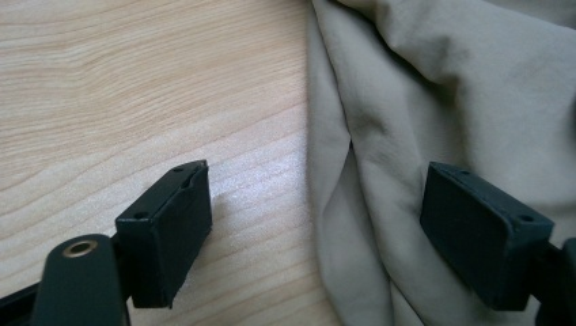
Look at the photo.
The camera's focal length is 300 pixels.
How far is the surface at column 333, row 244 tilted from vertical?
71°
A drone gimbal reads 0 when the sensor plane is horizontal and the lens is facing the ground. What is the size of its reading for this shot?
25°
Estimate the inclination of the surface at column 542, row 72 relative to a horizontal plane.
17°
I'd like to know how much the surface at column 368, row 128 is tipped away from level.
19°
